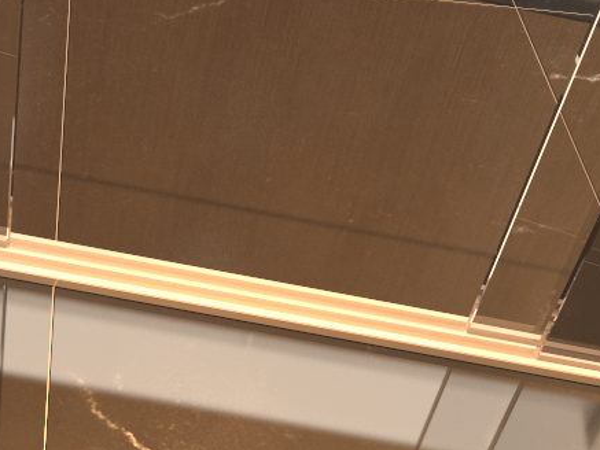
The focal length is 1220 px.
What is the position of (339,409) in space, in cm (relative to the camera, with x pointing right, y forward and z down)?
(6, 183, 27)

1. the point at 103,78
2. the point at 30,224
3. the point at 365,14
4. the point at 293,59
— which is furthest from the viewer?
the point at 365,14

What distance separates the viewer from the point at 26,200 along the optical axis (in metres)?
2.02

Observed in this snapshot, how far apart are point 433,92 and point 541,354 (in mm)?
702

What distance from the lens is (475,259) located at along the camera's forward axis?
6.96 ft

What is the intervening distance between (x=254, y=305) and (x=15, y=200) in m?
0.44

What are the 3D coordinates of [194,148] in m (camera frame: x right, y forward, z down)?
(-0.19, 2.19, -0.14)

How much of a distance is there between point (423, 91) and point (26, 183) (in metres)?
0.84

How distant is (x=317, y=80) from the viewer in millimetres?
2407

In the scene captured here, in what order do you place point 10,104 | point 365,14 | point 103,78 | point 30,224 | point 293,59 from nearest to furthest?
point 10,104 → point 30,224 → point 103,78 → point 293,59 → point 365,14

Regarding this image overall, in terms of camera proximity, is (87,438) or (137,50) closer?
(87,438)

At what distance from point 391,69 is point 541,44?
0.39 metres

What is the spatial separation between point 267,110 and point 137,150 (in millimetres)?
283

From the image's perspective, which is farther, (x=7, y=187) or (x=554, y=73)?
(x=554, y=73)

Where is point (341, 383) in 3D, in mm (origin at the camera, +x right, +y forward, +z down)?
(62, 1868, 238)

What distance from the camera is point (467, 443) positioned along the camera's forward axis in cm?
183

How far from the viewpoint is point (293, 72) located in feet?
7.91

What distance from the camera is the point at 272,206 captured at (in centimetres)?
212

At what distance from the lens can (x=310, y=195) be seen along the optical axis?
7.08 ft

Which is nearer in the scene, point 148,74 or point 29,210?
point 29,210

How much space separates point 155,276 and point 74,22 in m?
0.71

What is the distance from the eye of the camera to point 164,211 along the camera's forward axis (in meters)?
2.06

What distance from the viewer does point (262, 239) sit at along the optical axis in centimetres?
206
